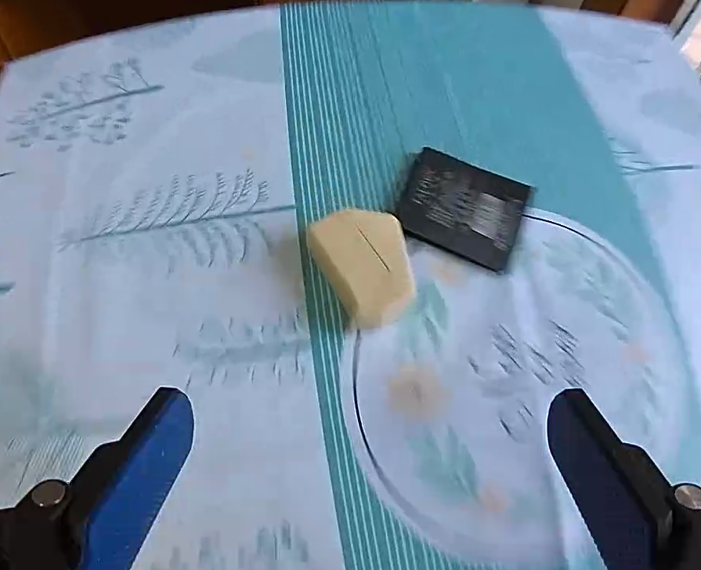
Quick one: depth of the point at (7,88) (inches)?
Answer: Approximately 11.7 in.
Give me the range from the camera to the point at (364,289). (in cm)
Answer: It's roughly 22.5 cm from the lens.
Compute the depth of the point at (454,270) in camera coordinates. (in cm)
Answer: Looks like 25.9 cm.
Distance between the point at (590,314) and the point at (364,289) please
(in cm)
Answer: Best guess: 13.5 cm.
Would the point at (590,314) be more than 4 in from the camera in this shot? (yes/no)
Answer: Yes
